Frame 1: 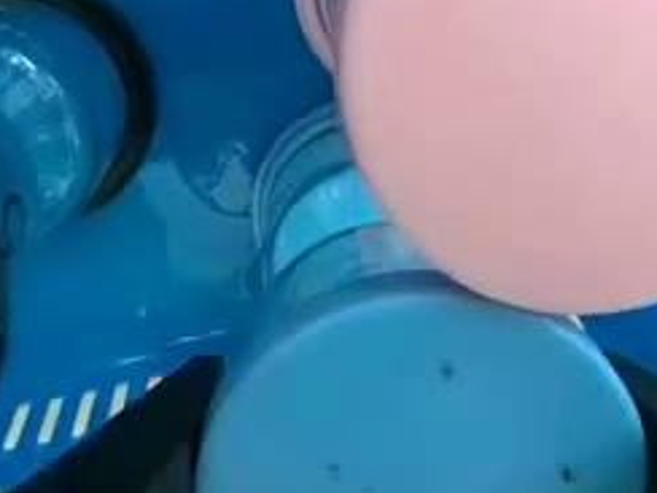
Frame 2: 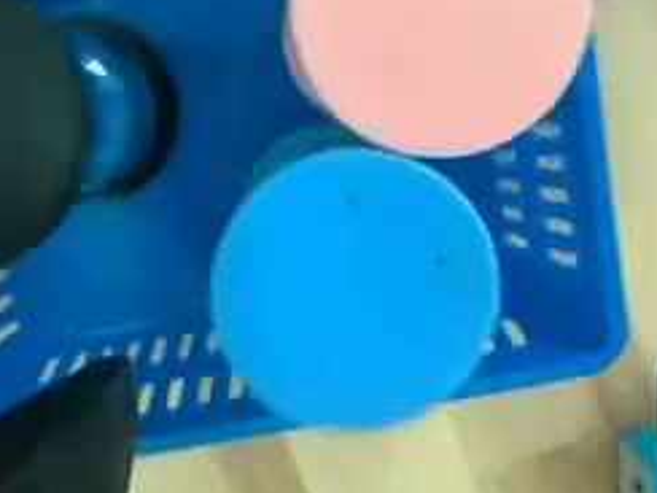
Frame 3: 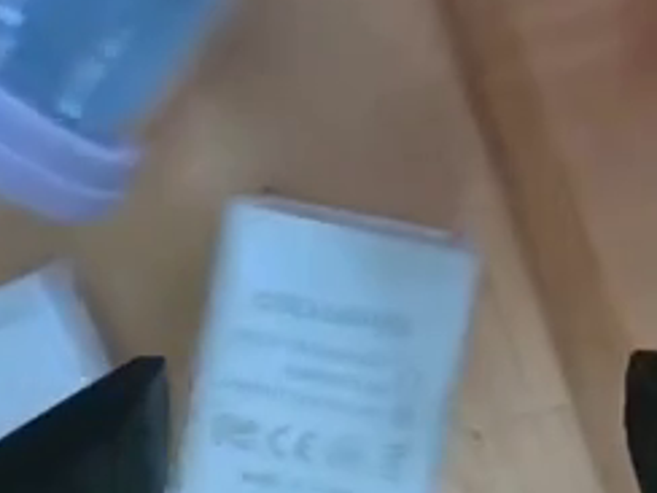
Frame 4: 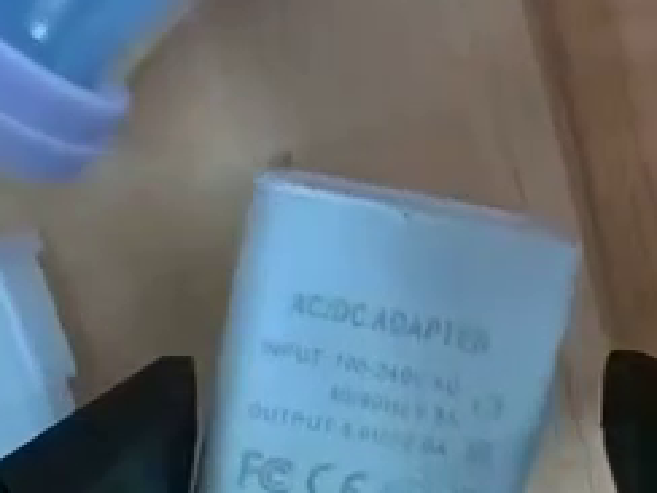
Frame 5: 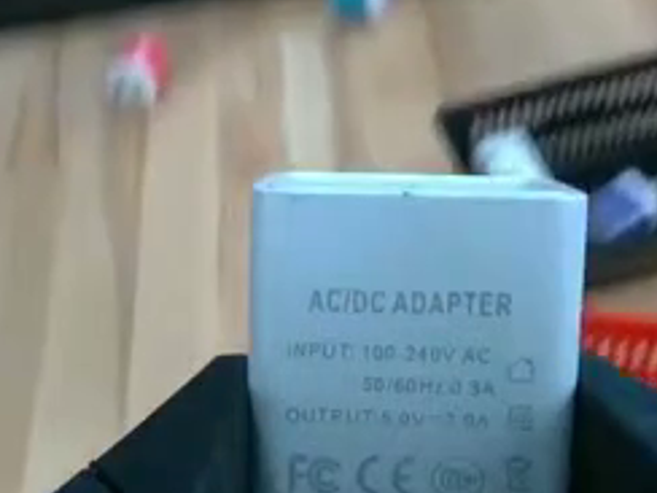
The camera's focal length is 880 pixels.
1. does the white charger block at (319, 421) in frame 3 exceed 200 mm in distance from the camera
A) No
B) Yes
A
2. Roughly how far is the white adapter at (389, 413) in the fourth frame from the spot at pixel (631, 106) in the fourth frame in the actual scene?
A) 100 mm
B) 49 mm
B
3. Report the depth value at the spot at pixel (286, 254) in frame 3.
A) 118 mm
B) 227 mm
A
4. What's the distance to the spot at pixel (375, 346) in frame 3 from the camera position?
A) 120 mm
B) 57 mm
A
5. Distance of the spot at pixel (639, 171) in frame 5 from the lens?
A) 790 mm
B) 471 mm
B
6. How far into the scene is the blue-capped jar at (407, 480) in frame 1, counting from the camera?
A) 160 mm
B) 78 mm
B
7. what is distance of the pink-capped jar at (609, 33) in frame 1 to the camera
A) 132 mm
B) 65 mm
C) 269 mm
B
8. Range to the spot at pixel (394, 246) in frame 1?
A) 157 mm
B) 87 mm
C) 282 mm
B
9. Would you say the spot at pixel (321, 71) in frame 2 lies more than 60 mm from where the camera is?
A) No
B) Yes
B
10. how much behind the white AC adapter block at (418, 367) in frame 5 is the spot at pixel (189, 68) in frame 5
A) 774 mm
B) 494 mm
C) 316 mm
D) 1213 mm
B
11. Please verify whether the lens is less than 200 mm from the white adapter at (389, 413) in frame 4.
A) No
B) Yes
B
